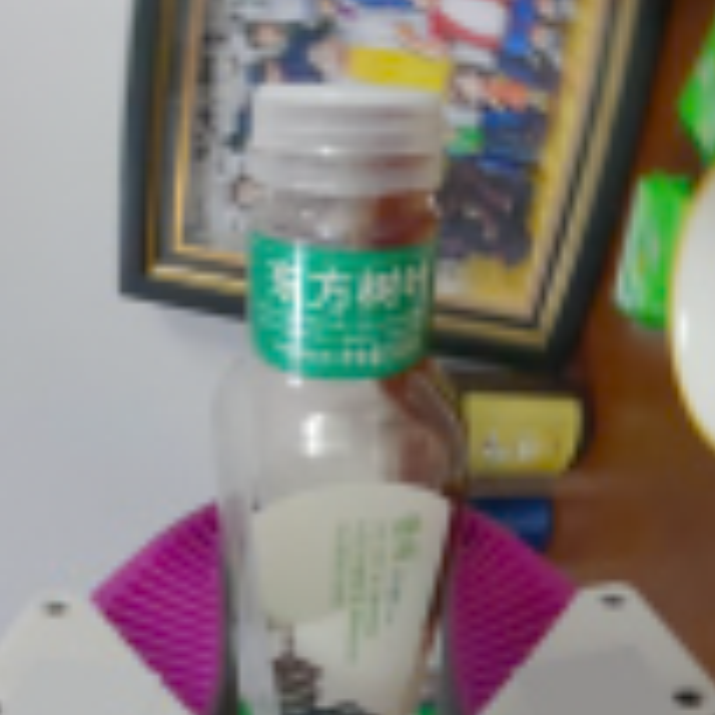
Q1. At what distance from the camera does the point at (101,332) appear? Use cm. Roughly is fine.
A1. 51 centimeters

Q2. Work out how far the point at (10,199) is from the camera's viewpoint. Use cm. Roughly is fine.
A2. 44 centimeters

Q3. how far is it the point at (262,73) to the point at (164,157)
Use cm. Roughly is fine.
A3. 9 centimeters

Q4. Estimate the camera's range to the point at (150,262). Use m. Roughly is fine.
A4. 0.42 meters

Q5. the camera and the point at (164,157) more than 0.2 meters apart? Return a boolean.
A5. true

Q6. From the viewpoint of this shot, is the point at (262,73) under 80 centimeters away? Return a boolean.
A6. true

